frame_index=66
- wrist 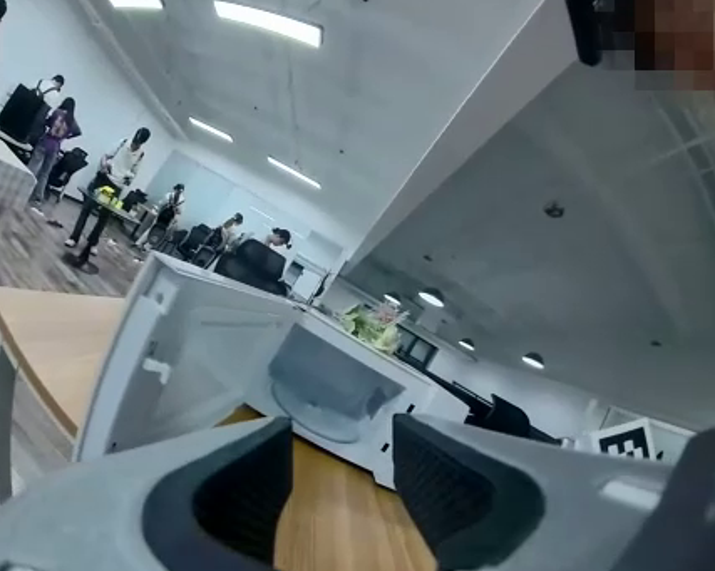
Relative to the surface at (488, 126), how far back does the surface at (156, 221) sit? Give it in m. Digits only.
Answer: 2.74
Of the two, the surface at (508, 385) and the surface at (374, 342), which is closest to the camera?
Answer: surface at (374, 342)
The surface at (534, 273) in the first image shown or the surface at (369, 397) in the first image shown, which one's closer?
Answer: surface at (369, 397) in the first image shown
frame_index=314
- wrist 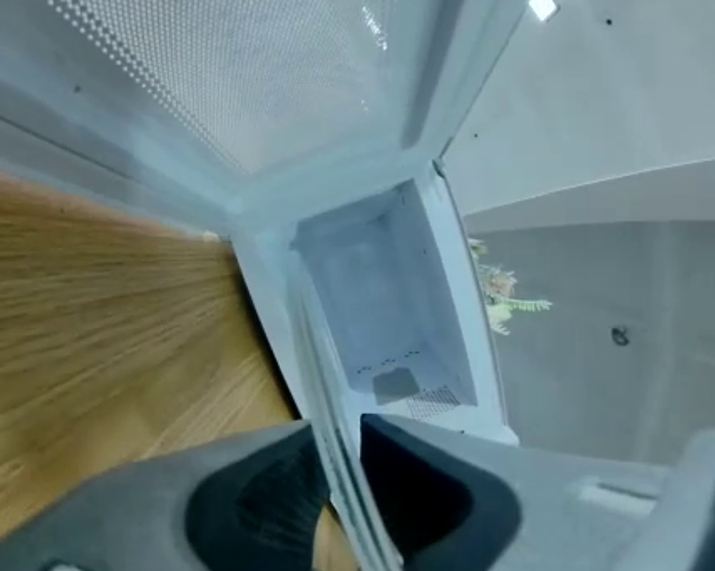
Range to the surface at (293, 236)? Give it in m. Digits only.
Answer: 0.38
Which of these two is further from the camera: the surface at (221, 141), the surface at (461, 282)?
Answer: surface at (461, 282)
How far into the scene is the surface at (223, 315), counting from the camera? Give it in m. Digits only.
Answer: 0.22
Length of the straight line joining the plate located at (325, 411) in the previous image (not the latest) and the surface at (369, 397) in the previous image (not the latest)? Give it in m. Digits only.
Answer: 0.14
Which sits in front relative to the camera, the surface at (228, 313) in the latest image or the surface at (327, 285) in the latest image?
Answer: surface at (228, 313) in the latest image
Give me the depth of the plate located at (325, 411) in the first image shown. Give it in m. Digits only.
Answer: 0.60
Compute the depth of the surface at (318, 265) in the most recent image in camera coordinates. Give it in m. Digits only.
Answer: 0.50
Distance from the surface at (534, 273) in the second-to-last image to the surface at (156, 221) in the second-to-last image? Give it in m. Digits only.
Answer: 6.33
